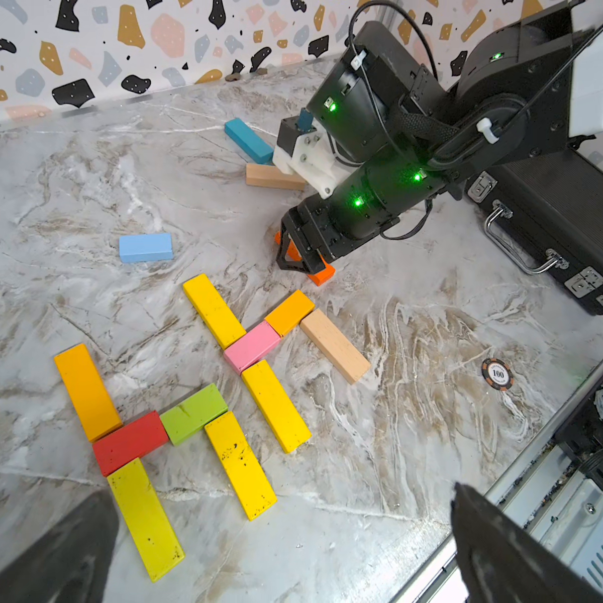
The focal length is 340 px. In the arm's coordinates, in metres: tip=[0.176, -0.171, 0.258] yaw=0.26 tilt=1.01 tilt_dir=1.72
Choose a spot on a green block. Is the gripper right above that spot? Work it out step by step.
Green block: pixel (193, 413)
Going straight down, the gripper lands at: (234, 521)
Offset right in the image ≈ -0.046 m
Offset up in the image ≈ 0.085 m
Image right, in the arm's axes = (cos(yaw), sin(yaw)) = (cos(0.26), sin(0.26)) = (0.966, 0.257)
Image up, in the arm's axes = (-sin(yaw), cos(yaw)) = (-0.257, 0.966)
Move = offset right × image right + offset up × image up = -0.046 × (0.966, 0.257) + 0.085 × (-0.257, 0.966) = (-0.066, 0.070) m
Goal = tip + move = (0.176, -0.171) + (-0.066, 0.070) = (0.110, -0.101) m
Length of the move = √((-0.066)² + 0.070²) = 0.096 m
Lined up (within 0.02 m)? 0.096 ≥ 0.02, so no
